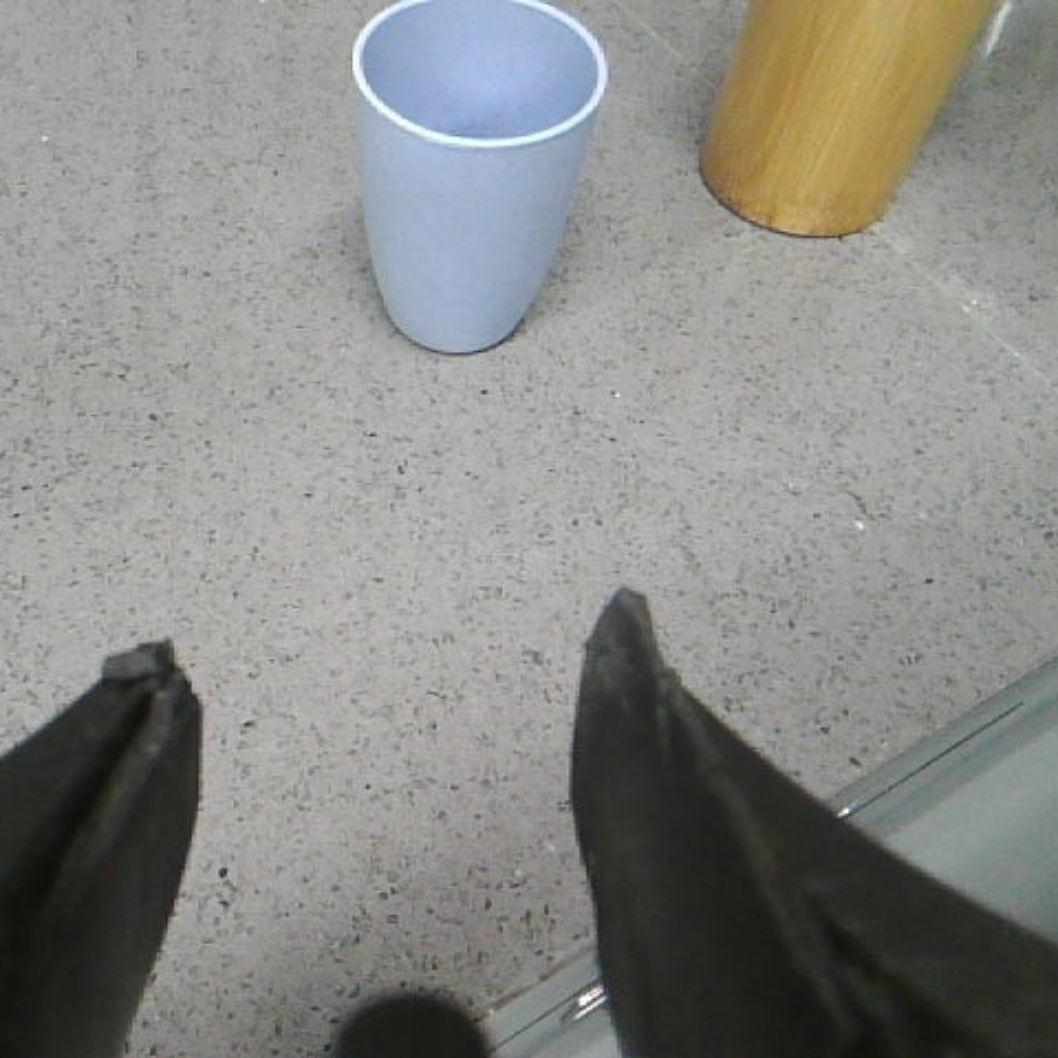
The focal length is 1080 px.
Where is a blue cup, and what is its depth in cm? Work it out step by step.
Position in the image: (479, 89)
Edge pixels: (362, 176), (576, 176)
Apparent span = 576 - 362 = 214 px
Real span ≈ 6.8 cm
Depth = focal length * real span / apparent span = 1080 * 6.8 / 214 = 34.3 cm
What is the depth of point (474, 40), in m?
0.363
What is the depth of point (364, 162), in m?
0.347
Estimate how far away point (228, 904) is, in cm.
28.9
